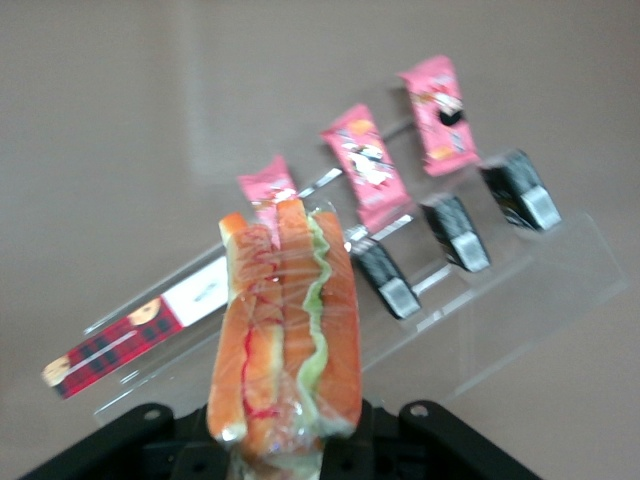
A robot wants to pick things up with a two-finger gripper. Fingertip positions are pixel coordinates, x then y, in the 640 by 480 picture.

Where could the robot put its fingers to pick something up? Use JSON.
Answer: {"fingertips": [[399, 135], [467, 115]]}

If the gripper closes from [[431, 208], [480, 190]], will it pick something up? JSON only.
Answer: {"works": false, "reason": "finger_hits_object"}

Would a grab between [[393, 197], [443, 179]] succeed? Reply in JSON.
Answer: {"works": false, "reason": "slips"}

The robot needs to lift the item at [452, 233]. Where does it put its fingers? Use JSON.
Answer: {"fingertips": [[435, 261], [470, 210]]}

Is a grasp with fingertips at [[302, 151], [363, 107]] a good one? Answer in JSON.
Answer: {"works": false, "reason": "off_balance"}

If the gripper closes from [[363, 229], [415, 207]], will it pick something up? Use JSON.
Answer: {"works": false, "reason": "slips"}

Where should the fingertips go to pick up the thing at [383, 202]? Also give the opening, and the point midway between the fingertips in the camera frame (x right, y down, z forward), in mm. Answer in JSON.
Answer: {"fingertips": [[338, 183], [392, 157]], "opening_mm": 69, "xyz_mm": [47, -81, 444]}

